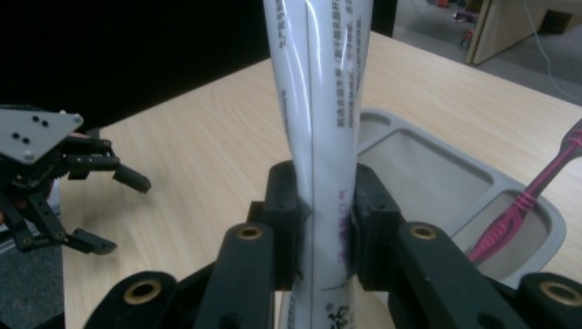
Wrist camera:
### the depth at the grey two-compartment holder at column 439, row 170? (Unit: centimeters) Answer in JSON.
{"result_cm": 20.8}

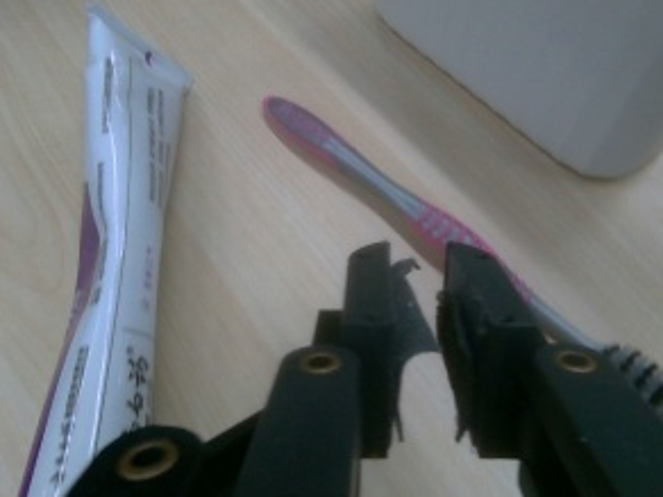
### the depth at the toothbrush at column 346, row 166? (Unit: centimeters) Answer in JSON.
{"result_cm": 18.7}

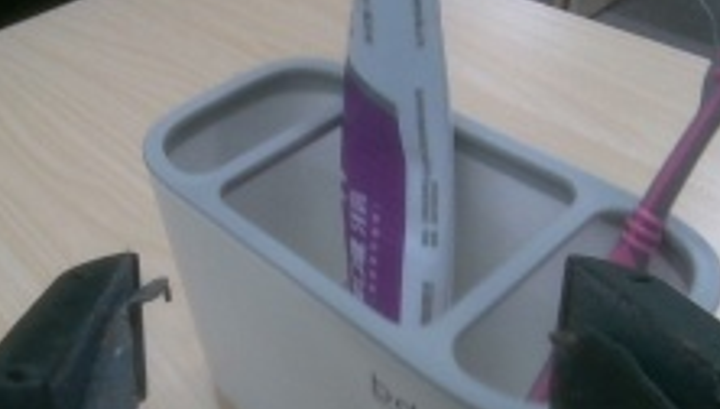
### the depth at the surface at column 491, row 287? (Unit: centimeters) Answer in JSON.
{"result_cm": 16.0}

